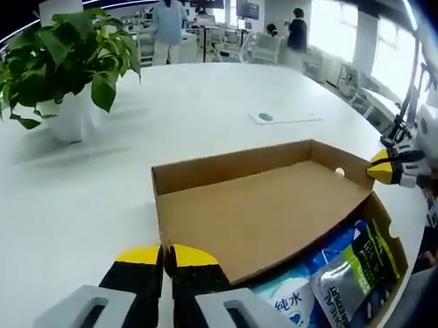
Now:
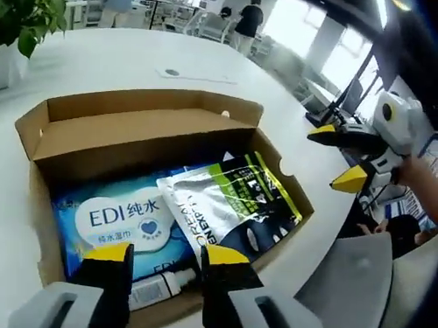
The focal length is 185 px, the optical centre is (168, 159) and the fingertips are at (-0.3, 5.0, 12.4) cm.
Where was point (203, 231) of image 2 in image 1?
[340, 315]
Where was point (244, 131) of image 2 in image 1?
[365, 199]
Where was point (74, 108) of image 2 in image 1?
[185, 178]
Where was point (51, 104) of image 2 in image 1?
[158, 173]
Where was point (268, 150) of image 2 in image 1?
[381, 214]
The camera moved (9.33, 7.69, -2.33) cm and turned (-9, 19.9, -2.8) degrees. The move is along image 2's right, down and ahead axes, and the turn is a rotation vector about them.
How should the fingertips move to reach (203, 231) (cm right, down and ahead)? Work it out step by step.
Match in image 1: (340, 315)
Lens distortion: too large to triangulate
Estimated depth ≈ 15.8 cm
Right of the camera ≈ 3.2 cm
Down from the camera ≈ 6.6 cm
From the fingertips = (right, down, depth) − fingertips = (3.2, 6.6, 15.8) − (-0.3, 5.0, 12.4) = (3.5, 1.6, 3.4) cm
Between the fingers? no
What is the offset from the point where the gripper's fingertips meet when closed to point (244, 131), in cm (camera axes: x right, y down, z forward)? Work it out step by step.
Match in image 1: (365, 199)
Lens distortion: too large to triangulate
Estimated depth ≈ 24.7 cm
Right of the camera ≈ 11.0 cm
Down from the camera ≈ -4.1 cm
From the fingertips = (right, down, depth) − fingertips = (11.0, -4.1, 24.7) − (-0.3, 5.0, 12.4) = (11.3, -9.1, 12.3) cm
Between the fingers? no
